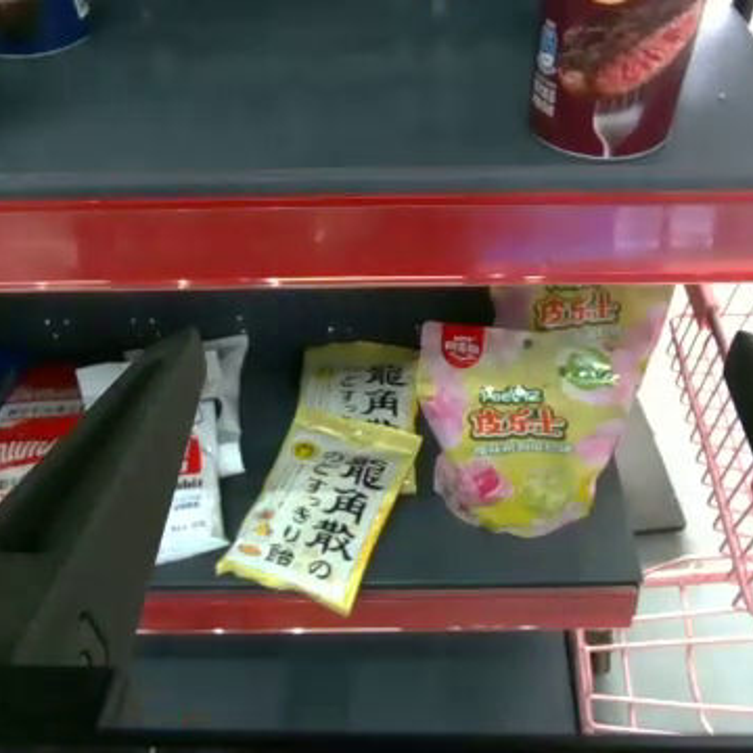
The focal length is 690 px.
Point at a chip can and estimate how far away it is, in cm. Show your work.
Position in the image: (613, 49)
Edges: (534, 79), (682, 79)
Apparent span = 682 - 534 = 148 px
Actual span: about 5.9 cm
Distance from the camera = focal length * actual span / apparent span = 690 * 5.9 / 148 = 27.5 cm
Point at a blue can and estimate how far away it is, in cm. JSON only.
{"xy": [47, 32], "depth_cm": 38.0}
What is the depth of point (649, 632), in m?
0.995
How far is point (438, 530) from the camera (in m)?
0.648
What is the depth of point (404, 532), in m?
0.646
